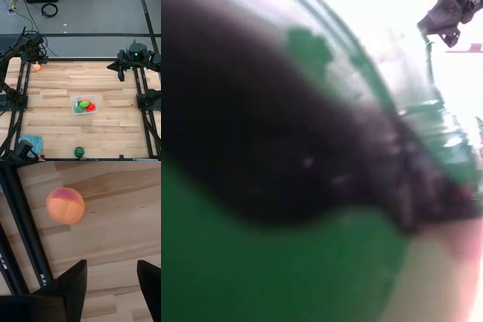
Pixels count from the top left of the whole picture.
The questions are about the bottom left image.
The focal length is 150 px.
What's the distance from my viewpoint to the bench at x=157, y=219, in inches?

Close to 9.4 in.

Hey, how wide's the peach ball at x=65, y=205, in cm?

5.1 cm or so.

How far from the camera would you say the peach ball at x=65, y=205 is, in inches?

7.4 in, roughly.

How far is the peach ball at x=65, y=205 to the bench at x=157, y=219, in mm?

I'd say 148 mm.

